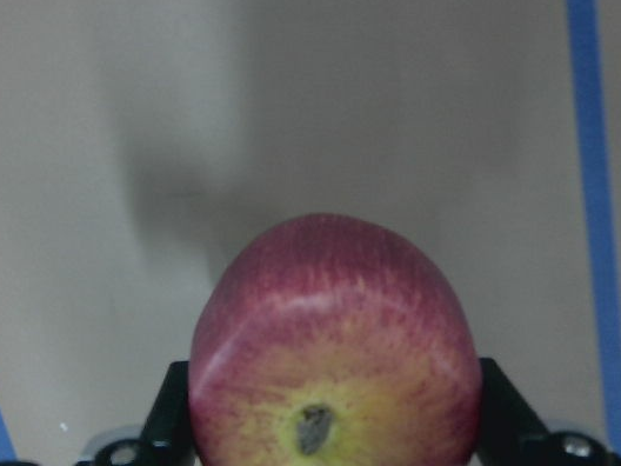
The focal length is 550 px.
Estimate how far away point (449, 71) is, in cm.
18.2
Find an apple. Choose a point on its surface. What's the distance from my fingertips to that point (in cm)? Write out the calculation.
Where the fingertips would meet: at (330, 381), depth ~ 16.0 cm
Apple: at (333, 359), depth ~ 11.7 cm
Forward = object depth - fingertip depth = 11.7 - 16.0 = -4.3 cm
Right of the fingertips ~ -0.3 cm
Down from the fingertips ~ -2.0 cm
Straight-line distance = sqrt(forward**2 + right**2 + down**2) = sqrt((-4.3)**2 + (-0.3)**2 + (-2.0)**2) = 4.8 cm
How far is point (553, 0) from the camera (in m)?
0.178
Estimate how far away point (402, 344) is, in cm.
11.8
